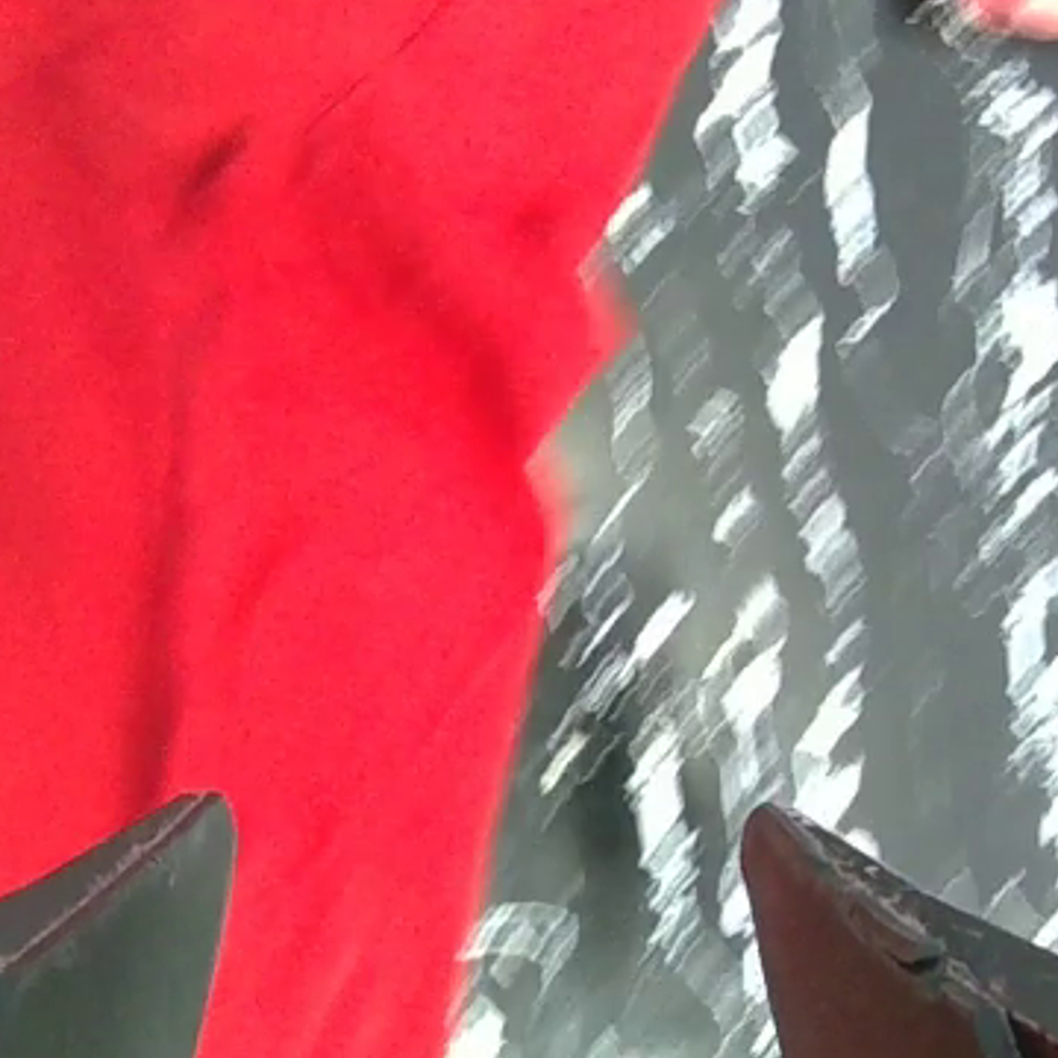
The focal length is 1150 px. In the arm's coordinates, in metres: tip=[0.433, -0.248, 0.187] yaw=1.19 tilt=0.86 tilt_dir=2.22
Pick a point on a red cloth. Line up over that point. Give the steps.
Red cloth: pixel (127, 315)
Spot straight below the gripper: (156, 664)
Error right in the image ≈ -0.005 m
Error up in the image ≈ 0.084 m
Image right, in the arm's axes = (cos(yaw), sin(yaw)) = (cos(1.19), sin(1.19)) = (0.372, 0.928)
Image up, in the arm's axes = (-sin(yaw), cos(yaw)) = (-0.928, 0.372)
Move = error right · image right + error up · image up = -0.005 · (0.372, 0.928) + 0.084 · (-0.928, 0.372) = (-0.080, 0.027) m
Goal = tip + move = (0.433, -0.248) + (-0.080, 0.027) = (0.353, -0.221) m
Distance to move = √((-0.080)² + 0.027²) = 0.084 m
Lined up before the move (within 0.02 m)? 0.084 ≥ 0.02, so no
